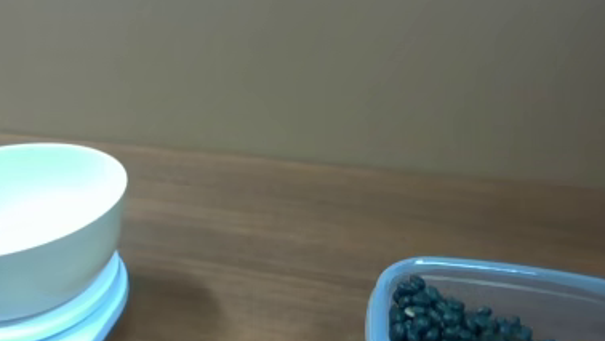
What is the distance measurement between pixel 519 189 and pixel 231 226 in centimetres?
31.9

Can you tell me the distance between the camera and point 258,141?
25.51 inches

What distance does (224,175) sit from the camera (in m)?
0.599

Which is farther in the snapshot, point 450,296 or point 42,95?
point 42,95

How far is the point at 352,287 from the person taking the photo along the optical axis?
0.425m

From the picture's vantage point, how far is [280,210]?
531mm

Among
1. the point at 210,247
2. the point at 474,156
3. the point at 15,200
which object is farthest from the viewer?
the point at 474,156

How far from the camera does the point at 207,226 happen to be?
0.497 meters

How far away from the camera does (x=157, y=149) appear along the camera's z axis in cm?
66.0

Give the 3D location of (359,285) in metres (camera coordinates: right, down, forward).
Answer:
(0.044, 0.093, 0.428)

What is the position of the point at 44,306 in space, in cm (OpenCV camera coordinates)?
(-15.6, 8.3, 29.7)

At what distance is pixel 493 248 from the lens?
487 millimetres

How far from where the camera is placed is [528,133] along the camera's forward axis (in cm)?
59.4

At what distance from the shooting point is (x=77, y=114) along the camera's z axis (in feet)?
2.200

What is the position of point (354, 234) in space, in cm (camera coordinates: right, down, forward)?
(4.7, 6.0, 49.7)

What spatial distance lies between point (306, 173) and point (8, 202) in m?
0.328

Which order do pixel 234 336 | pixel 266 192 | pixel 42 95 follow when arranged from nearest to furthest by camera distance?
pixel 234 336, pixel 266 192, pixel 42 95

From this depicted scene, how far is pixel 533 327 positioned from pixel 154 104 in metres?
0.489

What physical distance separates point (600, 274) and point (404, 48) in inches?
11.01

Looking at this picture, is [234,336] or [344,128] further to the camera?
[344,128]

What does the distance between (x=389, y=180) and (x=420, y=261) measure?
282mm

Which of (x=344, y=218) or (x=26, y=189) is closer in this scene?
(x=26, y=189)

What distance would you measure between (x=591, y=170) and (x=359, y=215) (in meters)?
0.268
